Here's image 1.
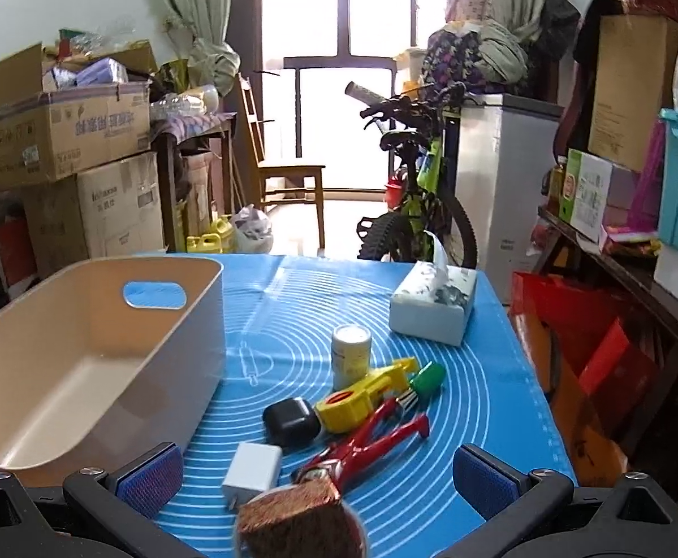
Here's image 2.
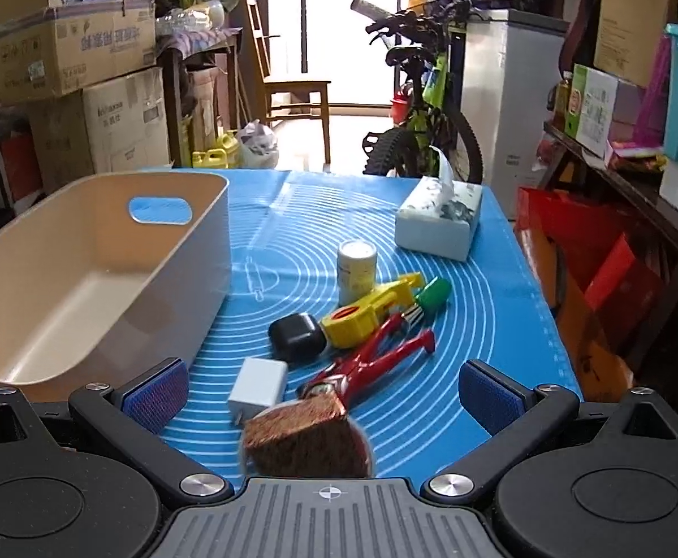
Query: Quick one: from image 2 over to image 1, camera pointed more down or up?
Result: up
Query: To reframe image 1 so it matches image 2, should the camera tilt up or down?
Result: down
